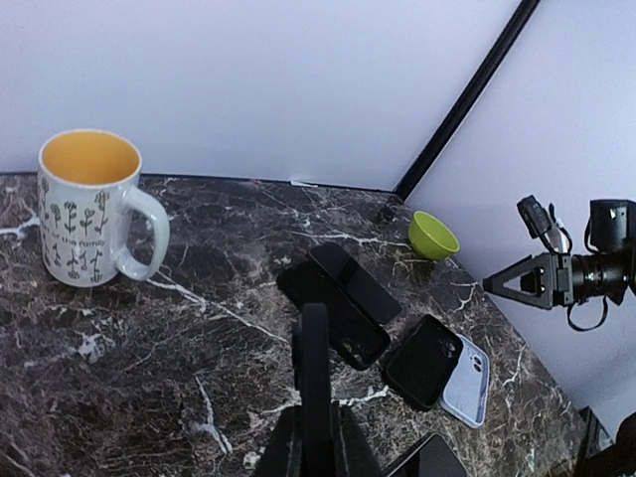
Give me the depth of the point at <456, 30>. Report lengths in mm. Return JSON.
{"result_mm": 564}
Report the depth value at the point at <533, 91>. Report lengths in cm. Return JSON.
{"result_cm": 61.3}
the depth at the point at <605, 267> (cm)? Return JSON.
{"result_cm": 31.5}
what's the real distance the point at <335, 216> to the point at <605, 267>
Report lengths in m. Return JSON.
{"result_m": 0.434}
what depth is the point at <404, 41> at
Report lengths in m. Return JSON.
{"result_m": 0.530}
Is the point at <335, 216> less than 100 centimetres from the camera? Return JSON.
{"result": true}
